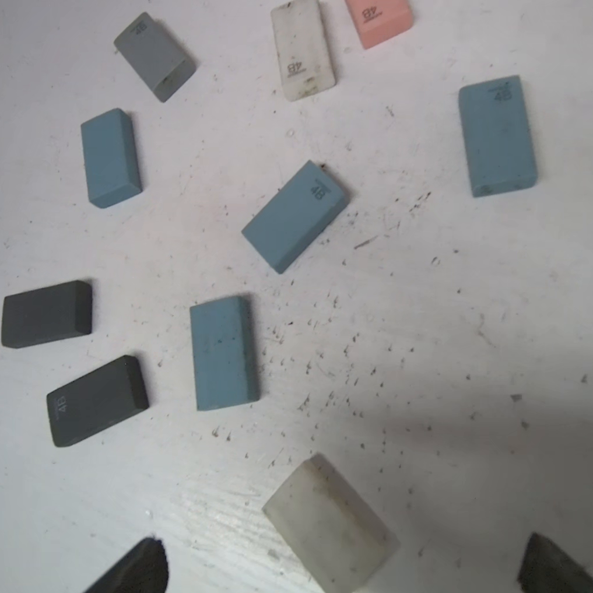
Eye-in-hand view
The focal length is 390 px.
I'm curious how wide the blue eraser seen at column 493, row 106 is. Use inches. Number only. 1.0
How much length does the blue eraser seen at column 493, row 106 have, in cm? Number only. 4.6
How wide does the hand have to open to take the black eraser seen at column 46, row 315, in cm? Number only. 2.6
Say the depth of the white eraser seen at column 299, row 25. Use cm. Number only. 19.2
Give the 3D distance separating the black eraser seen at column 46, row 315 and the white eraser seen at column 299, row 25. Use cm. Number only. 18.1
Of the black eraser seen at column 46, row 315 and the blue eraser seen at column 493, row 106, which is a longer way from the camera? black eraser
